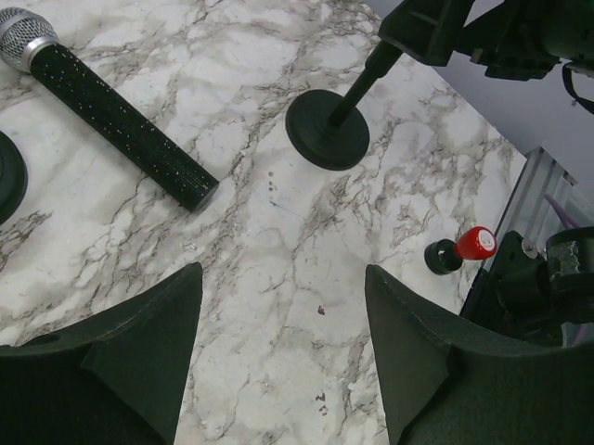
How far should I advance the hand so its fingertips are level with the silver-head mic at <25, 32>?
23.7 cm
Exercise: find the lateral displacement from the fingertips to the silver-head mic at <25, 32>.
left 22.2 cm
